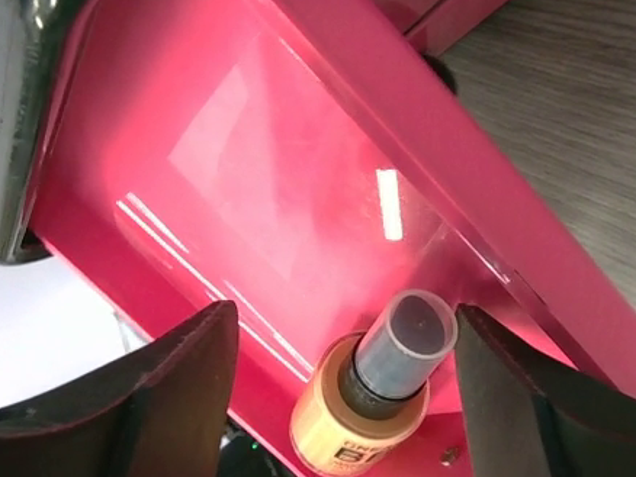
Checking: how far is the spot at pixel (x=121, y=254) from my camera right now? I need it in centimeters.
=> 22.5cm
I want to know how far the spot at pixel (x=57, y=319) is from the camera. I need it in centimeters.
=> 71.3cm
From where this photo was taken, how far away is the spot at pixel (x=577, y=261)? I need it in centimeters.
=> 10.4cm
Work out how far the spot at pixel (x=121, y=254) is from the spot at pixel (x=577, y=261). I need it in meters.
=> 0.173m
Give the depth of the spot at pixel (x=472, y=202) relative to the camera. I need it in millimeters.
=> 95mm
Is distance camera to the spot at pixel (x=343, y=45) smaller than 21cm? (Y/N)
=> Y
